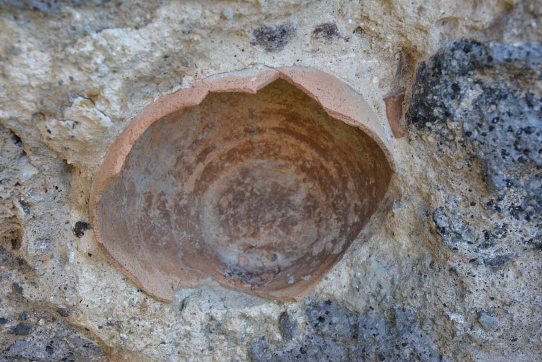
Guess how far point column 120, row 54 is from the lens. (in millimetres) 294
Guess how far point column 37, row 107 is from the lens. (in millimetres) 300
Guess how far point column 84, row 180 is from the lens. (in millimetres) 331
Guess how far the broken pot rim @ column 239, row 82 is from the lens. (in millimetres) 314
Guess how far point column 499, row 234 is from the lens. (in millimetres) 314
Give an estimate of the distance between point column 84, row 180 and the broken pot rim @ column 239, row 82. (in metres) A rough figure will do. 0.09
